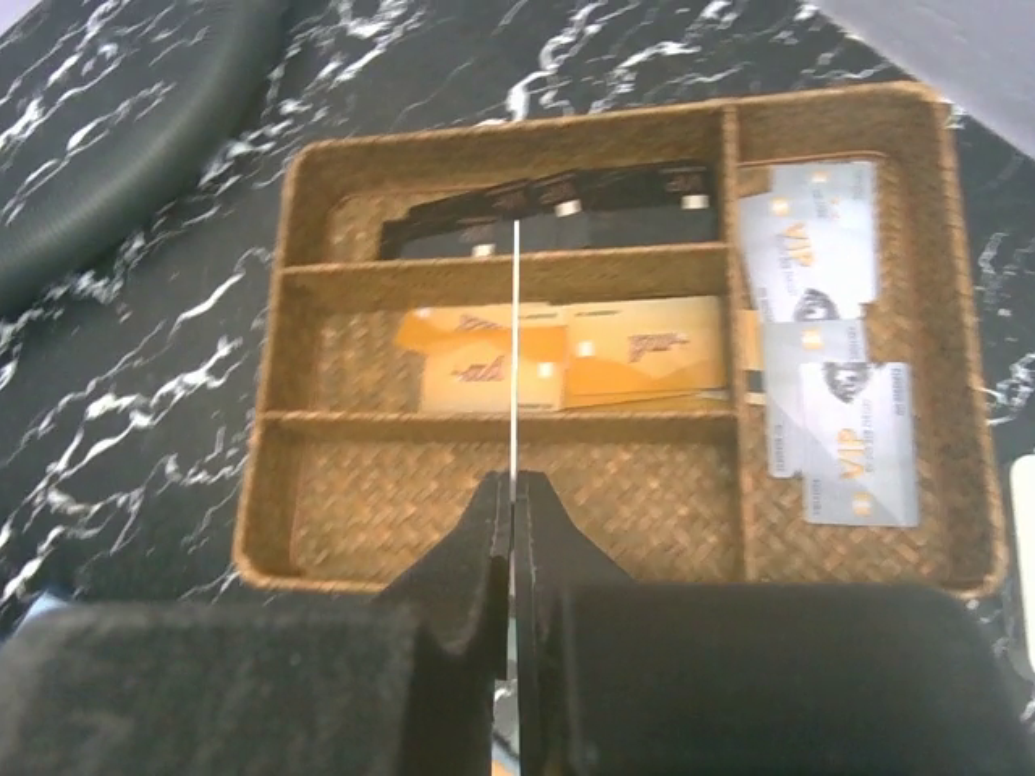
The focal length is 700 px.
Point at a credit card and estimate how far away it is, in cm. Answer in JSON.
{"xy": [854, 395], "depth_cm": 36.7}
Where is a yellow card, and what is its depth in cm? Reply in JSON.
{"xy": [646, 346], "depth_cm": 39.2}
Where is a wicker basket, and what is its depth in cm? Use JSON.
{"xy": [369, 468], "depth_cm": 41.4}
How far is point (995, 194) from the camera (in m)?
0.388
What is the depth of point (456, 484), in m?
0.402
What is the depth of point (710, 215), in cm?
40.4
